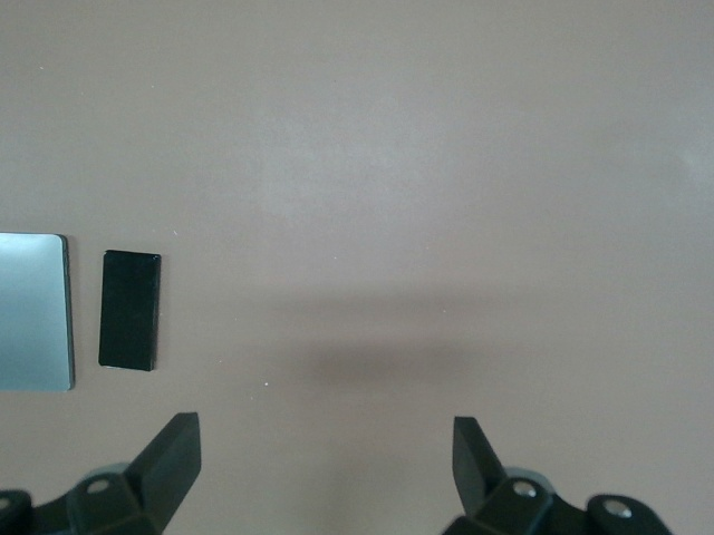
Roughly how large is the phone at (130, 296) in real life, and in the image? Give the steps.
Actual size ≈ 15.7 cm
Opposite edges: (127, 368), (132, 251)
Size in the image = √((132 − 127)² + (368 − 251)²) = 117 px
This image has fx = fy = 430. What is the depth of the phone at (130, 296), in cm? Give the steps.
Distance = focal length × actual size ÷ size in the image = 430 × 15.7 ÷ 117 = 57.7 cm
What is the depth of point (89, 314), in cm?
57.4
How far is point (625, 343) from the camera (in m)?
0.574
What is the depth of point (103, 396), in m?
0.586
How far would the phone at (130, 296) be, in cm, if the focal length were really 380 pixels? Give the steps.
Distance = focal length × actual size ÷ size in the image = 380 × 15.7 ÷ 117 = 51.0 cm
